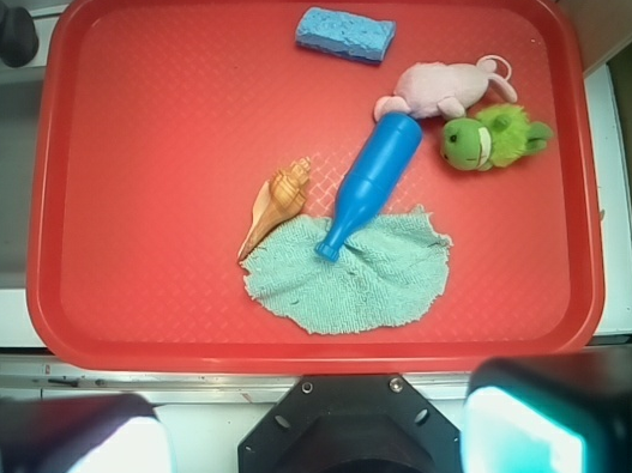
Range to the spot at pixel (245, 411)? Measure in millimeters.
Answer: About 273 millimeters
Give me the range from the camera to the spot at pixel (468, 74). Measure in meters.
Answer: About 0.274 meters
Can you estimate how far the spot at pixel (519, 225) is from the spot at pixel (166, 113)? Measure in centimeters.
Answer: About 27.9 centimeters
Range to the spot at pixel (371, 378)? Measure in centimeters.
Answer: About 26.0 centimeters
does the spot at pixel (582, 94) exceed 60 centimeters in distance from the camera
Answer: No
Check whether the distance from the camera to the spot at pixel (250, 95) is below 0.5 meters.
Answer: Yes
